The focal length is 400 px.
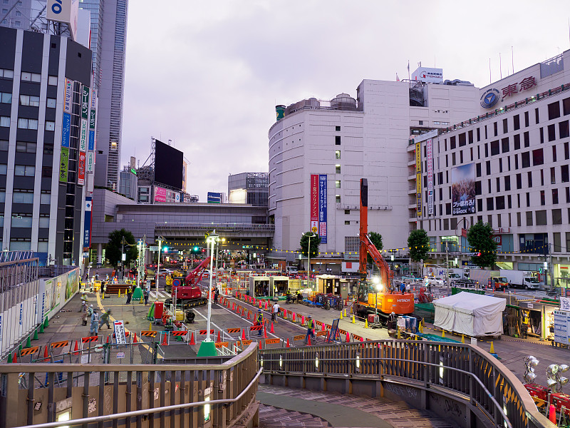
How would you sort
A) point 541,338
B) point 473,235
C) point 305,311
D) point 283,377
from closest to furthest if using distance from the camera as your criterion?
point 283,377, point 541,338, point 305,311, point 473,235

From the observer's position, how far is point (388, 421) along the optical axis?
8.06 meters

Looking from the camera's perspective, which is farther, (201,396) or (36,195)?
(36,195)

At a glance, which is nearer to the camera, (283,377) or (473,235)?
(283,377)

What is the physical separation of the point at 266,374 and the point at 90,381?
14.1 metres

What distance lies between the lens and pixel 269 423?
817 centimetres

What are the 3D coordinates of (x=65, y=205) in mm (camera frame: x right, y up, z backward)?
(-32870, 1225, -60219)

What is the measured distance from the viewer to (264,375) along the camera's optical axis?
58.0ft

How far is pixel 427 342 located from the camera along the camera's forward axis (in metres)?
8.95

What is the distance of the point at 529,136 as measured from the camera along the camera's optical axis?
6394 cm

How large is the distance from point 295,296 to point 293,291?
2596 millimetres

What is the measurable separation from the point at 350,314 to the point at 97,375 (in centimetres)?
3177

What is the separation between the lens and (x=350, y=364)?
12.0 m

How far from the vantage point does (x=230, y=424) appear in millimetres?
6383

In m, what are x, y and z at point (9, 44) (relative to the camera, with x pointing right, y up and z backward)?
(-39.62, 24.35, -57.94)

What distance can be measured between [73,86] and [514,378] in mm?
69943

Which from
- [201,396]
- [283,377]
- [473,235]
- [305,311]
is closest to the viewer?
[201,396]

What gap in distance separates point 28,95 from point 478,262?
71436 millimetres

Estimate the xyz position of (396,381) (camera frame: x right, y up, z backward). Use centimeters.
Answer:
(274, -411, -991)

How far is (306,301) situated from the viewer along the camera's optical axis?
41938 millimetres

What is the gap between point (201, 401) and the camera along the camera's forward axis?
17.6 ft

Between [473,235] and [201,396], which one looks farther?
[473,235]

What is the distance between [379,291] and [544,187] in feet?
141
